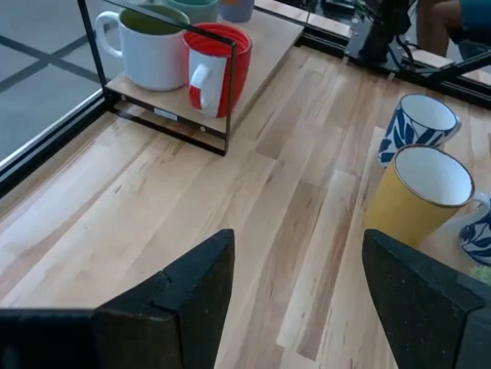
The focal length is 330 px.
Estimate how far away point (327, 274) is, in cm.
40.2
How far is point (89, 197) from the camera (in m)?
0.413
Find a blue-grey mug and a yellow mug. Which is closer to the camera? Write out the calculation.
Blue-grey mug: pixel (425, 124), depth ≈ 47.8 cm
Yellow mug: pixel (419, 165), depth ≈ 40.2 cm
Depths: 40.2 < 47.8
Closer to the camera: yellow mug
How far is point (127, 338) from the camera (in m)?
0.040
